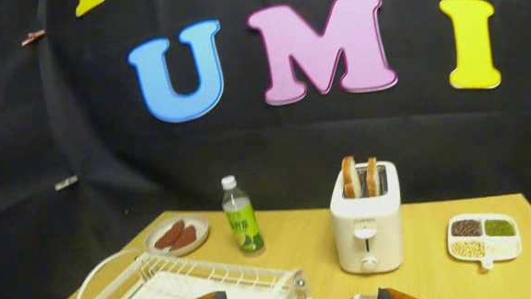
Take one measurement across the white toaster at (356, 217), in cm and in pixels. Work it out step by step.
Physical size ~ 11.6 cm
Edge pixels: (332, 219), (400, 216)
Size in the image = sqrt((400 - 332)**2 + (219 - 216)**2) = 68 px
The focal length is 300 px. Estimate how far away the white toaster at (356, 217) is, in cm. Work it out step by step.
Depth = focal length * physical size / size in the image = 300 * 11.6 / 68 = 51.2 cm
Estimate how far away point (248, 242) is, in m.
0.650
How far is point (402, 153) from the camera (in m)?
0.793
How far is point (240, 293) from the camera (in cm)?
53.9
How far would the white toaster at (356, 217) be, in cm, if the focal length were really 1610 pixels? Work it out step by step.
Depth = focal length * physical size / size in the image = 1610 * 11.6 / 68 = 274.6 cm
